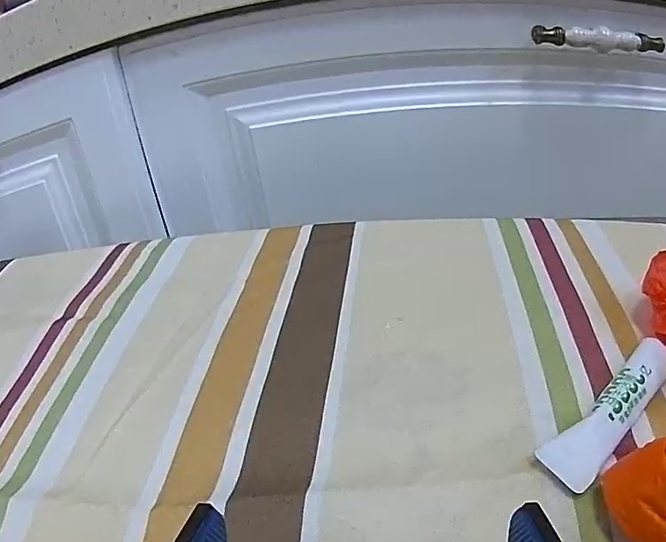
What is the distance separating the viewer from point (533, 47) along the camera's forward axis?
1.295ft

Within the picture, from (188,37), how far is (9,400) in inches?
11.79

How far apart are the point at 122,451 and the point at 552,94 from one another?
0.413 meters

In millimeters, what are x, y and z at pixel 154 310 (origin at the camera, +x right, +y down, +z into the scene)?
(-107, 21, 313)

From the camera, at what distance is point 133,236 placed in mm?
479

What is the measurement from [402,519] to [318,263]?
0.186 meters

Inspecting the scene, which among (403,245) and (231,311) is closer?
(231,311)

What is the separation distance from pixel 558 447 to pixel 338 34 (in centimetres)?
34.4

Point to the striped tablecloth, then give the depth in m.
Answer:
(106, 427), 0.231 m

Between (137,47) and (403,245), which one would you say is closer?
(403,245)

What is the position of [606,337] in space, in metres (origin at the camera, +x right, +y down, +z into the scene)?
(0.131, 0.028, 0.236)

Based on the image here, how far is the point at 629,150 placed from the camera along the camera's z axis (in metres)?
0.436

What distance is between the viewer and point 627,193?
457mm

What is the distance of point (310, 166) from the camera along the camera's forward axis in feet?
1.513

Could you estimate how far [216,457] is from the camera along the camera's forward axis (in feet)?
0.674

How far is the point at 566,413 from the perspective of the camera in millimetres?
198

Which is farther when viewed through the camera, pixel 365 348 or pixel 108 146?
pixel 108 146

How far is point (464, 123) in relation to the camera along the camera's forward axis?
1.428 feet
